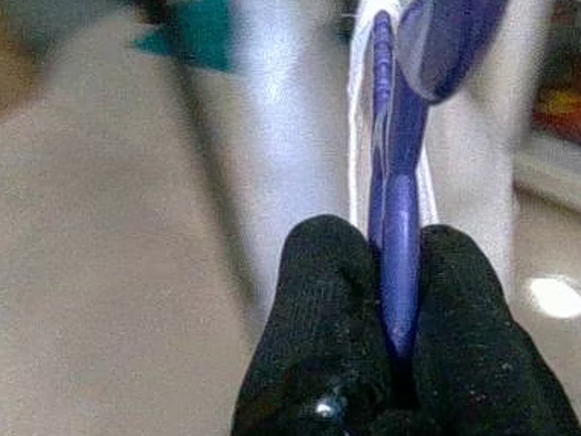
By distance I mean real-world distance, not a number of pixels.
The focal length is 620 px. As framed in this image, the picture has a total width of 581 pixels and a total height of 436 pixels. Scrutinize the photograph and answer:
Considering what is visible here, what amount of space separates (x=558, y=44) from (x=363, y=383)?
37.00 inches

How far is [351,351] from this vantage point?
0.065 metres

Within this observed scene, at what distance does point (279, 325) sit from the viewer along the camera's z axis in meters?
0.070

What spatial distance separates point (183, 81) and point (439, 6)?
40.4cm

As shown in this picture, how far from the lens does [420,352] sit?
7.0 cm

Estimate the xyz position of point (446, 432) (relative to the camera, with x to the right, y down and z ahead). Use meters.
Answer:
(0.016, 0.022, 0.062)

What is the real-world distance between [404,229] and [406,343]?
0.015 m

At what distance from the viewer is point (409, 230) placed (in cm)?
7.8

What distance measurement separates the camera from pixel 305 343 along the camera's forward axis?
65 mm

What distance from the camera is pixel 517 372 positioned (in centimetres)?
6.2

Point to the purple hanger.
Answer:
(397,150)

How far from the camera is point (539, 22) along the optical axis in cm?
82.4

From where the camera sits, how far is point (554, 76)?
0.973m

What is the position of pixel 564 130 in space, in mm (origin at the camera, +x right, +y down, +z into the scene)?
(475, -152, 1031)
